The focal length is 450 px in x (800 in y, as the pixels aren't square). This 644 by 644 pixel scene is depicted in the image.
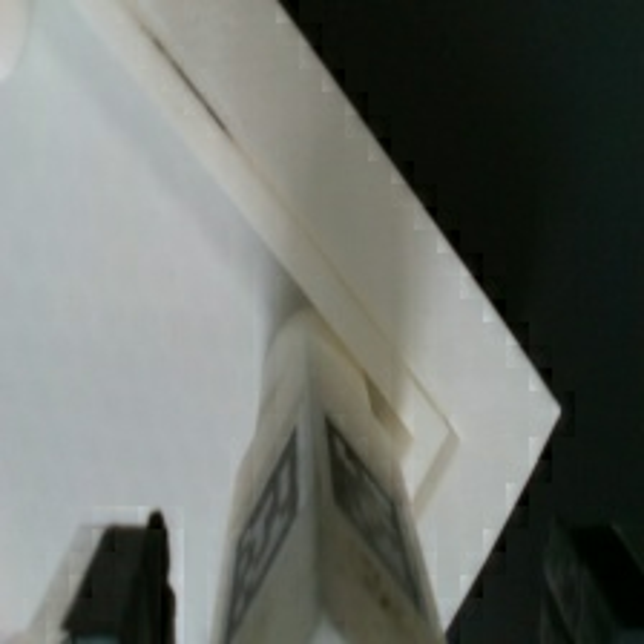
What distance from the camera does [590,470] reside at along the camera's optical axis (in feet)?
0.51

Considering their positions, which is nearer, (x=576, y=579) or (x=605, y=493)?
(x=576, y=579)

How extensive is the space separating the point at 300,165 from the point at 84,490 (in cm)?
9.4

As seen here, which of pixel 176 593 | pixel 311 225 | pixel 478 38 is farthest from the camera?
pixel 176 593

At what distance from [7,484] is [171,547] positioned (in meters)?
0.05

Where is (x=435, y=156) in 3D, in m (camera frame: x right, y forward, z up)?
(0.032, 0.135, 0.027)

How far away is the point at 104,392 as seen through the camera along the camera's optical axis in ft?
0.45

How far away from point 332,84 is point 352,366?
0.04 meters

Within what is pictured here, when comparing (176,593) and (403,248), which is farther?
(176,593)

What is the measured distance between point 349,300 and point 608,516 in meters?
0.11

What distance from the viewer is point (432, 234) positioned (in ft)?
0.37

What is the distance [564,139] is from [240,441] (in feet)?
0.37

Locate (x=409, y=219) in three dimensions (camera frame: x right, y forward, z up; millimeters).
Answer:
(20, 111, 13)

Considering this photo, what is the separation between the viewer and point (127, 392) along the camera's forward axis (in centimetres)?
13.9

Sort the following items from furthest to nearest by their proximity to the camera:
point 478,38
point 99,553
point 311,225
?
point 478,38
point 311,225
point 99,553

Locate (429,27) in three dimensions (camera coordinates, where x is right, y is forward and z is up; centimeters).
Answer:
(2.9, 12.9, 4.6)

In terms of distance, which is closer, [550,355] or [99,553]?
[99,553]

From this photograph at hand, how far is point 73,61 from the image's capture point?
0.12 metres

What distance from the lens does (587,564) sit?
76mm

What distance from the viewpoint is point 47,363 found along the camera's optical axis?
5.34 inches

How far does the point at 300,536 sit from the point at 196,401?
8.1 cm

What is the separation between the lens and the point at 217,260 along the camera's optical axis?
13.4cm

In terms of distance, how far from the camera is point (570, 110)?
0.14 meters
